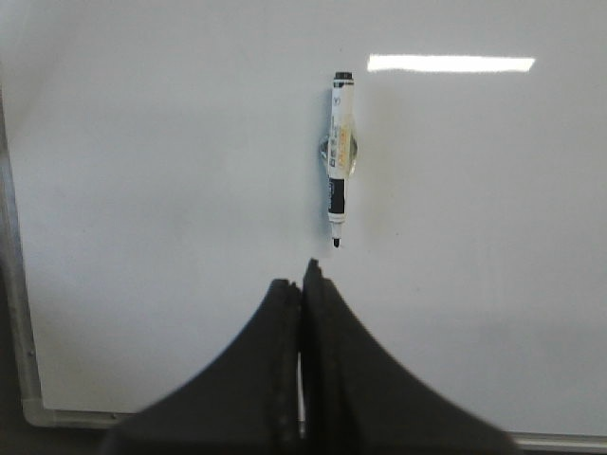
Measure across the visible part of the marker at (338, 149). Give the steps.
True size ≈ 14.0 cm
Opposite edges: (334, 246), (343, 72)
Size in pixels = sqrt((343 - 334)^2 + (246 - 72)^2) = 174 px
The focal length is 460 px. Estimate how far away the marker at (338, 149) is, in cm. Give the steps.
Distance from the camera = focal length * true size / size in pixels = 460 * 14.0 / 174 = 37.0 cm
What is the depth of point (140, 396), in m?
0.442
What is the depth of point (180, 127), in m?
0.381
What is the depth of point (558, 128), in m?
0.363
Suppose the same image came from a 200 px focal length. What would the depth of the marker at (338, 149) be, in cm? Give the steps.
Distance from the camera = focal length * true size / size in pixels = 200 * 14.0 / 174 = 16.1 cm
